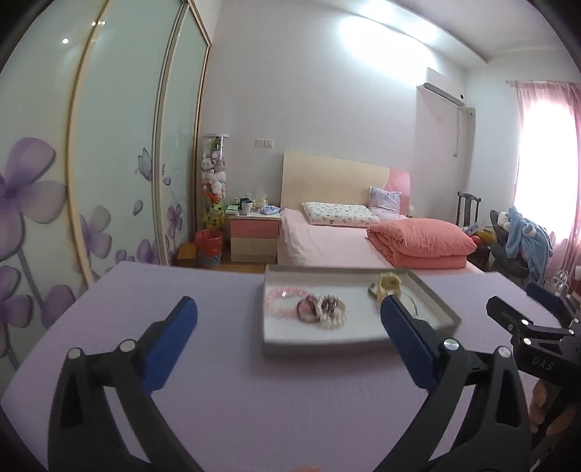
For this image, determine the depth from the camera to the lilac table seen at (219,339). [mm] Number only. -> 277
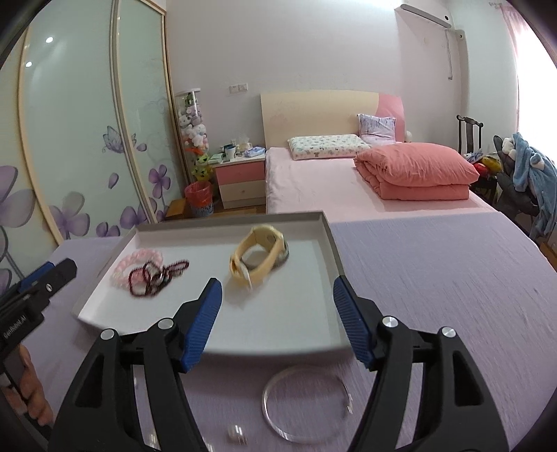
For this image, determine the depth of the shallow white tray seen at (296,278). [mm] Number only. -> 250
